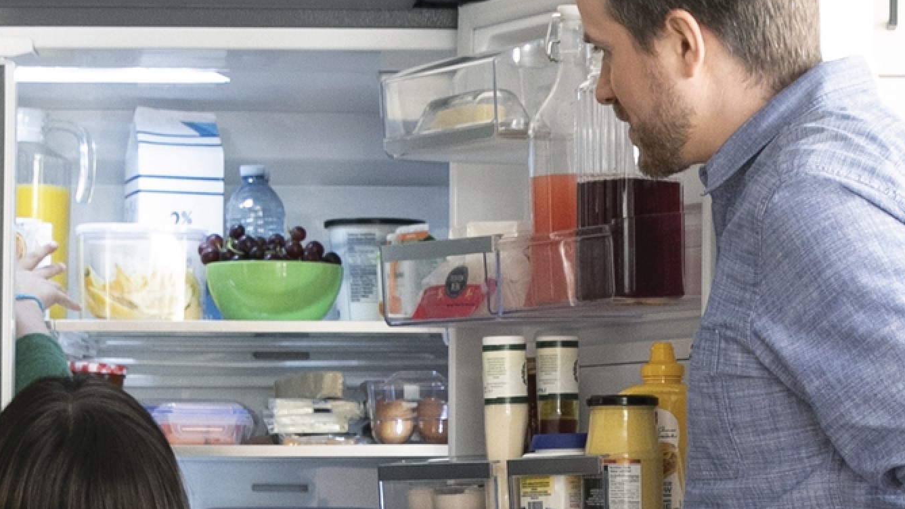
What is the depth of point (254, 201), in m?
2.38
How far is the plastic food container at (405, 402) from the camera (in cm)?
219.3
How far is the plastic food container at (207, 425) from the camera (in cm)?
226.2
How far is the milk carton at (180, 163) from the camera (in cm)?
235.5
